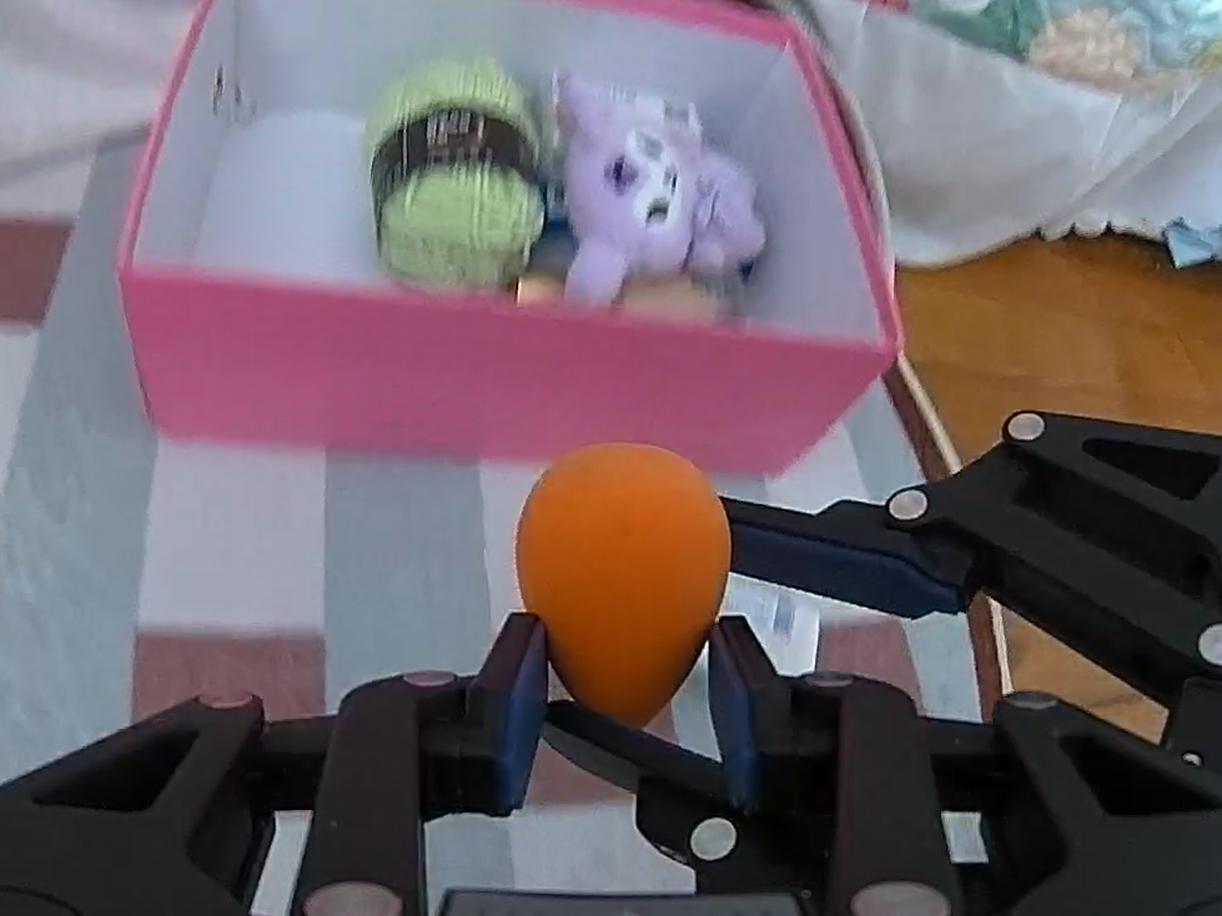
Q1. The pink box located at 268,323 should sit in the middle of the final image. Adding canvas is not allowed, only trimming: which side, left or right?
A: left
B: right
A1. B: right

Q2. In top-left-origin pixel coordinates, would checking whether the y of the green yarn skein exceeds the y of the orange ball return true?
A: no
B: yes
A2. A: no

